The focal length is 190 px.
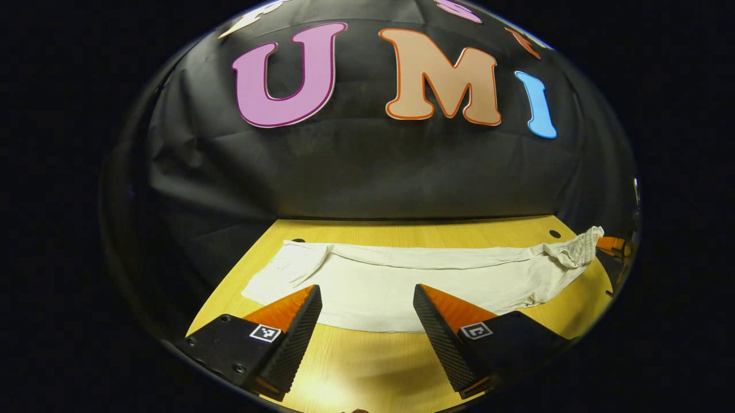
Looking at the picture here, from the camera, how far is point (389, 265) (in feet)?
0.824

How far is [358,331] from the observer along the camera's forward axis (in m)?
0.163

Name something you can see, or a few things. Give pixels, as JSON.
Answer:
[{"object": "yellow table", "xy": [367, 366]}, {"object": "gathered elastic waist", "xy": [583, 244]}, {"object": "black cloth wall", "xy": [367, 172]}]

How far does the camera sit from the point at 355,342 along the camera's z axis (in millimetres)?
147
